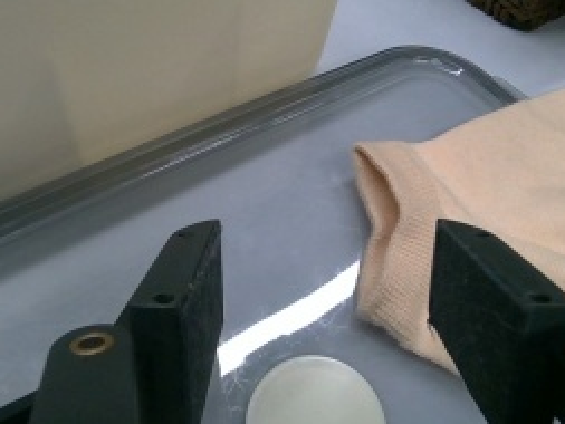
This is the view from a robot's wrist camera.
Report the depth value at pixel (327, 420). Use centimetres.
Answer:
11.8
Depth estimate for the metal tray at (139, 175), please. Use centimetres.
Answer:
16.1
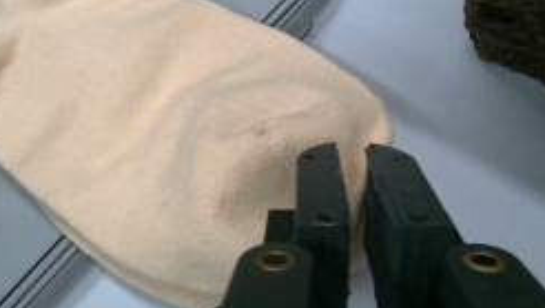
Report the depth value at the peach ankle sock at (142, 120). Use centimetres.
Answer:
14.1
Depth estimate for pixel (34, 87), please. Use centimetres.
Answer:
16.4
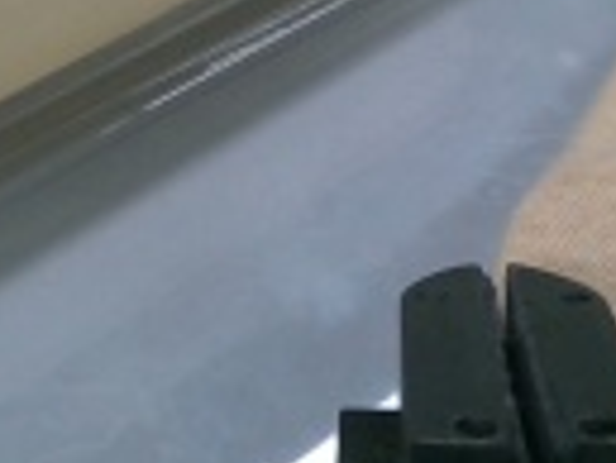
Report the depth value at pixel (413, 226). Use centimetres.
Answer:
13.6
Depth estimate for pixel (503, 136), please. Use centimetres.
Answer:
14.3
